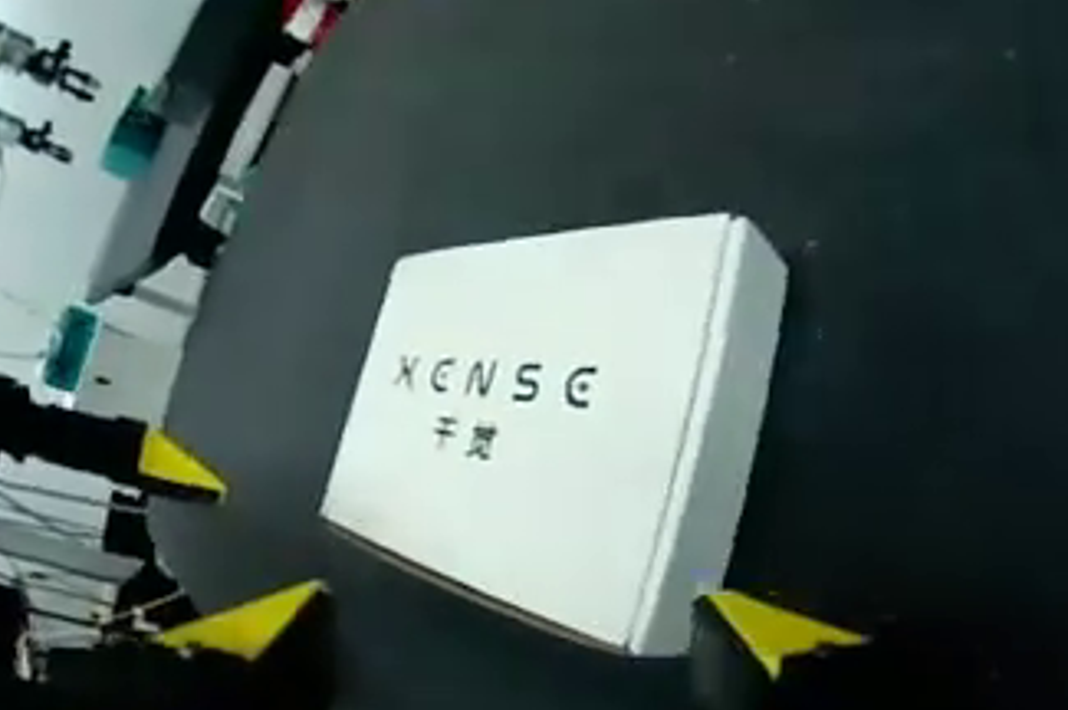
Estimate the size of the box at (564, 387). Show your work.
Real size ≈ 14.5 cm
Edges: (504, 608), (608, 228)
Apparent size = √((608 − 504)² + (608 − 228)²) = 394 px
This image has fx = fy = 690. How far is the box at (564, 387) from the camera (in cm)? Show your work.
Distance from the camera = focal length × real size ÷ apparent size = 690 × 14.5 ÷ 394 = 25.4 cm
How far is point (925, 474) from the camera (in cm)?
17.8
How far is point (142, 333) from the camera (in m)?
2.658
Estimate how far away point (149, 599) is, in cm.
155.0
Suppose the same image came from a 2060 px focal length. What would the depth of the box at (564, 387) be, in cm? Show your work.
Distance from the camera = focal length × real size ÷ apparent size = 2060 × 14.5 ÷ 394 = 75.8 cm
